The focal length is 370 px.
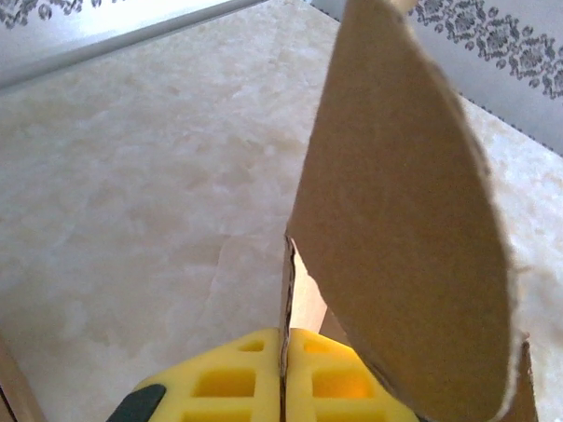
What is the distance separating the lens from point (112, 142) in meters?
0.342

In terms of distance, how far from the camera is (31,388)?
21.4cm

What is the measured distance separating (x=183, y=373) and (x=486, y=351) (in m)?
0.052

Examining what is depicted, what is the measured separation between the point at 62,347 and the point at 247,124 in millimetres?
275

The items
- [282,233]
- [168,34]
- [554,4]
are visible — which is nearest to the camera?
[282,233]

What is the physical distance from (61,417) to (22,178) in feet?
0.621

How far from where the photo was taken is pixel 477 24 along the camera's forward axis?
0.590 metres

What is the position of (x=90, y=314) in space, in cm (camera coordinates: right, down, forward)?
(-13.0, 7.1, 24.8)

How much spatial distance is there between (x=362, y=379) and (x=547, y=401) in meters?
0.334

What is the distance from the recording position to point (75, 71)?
1.267ft

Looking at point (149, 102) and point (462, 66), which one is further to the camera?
point (462, 66)

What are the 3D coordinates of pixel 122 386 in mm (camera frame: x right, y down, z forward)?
(-100, 110, 228)

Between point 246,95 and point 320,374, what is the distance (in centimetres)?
40.9

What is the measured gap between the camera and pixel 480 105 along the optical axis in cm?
65.2

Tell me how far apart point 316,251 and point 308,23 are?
617 mm

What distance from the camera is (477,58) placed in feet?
2.018

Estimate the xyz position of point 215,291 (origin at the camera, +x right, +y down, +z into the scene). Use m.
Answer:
(-0.051, 0.062, 0.282)

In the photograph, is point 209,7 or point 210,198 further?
point 209,7

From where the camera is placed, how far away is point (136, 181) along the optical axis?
0.323m

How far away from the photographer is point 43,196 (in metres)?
0.291

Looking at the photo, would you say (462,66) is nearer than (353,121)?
No

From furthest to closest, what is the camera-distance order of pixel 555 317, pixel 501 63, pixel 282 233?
pixel 501 63 → pixel 555 317 → pixel 282 233

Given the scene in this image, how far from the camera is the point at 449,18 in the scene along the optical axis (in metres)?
0.607
